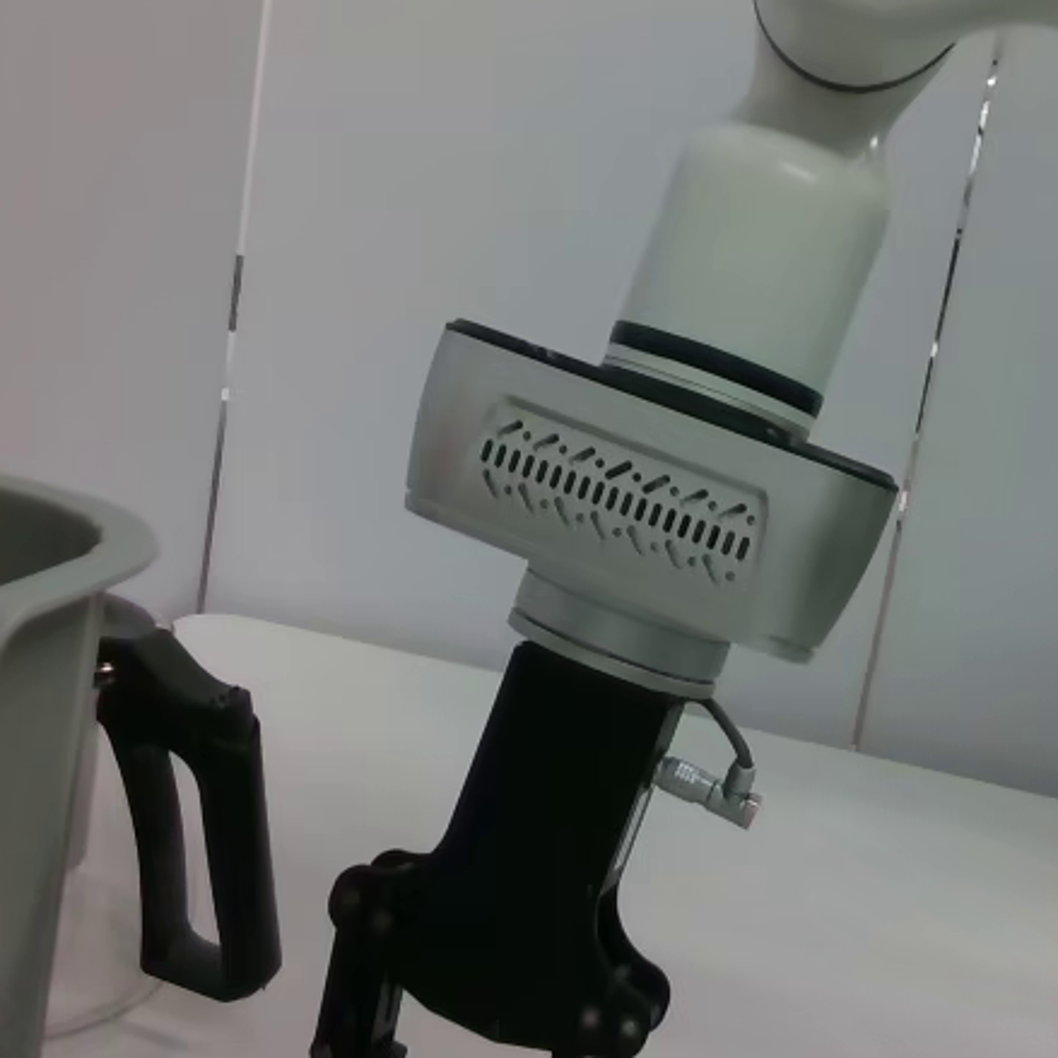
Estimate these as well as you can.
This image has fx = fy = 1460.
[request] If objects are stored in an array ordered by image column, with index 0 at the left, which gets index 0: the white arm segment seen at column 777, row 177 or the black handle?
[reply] the black handle
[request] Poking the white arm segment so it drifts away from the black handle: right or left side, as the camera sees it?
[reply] left
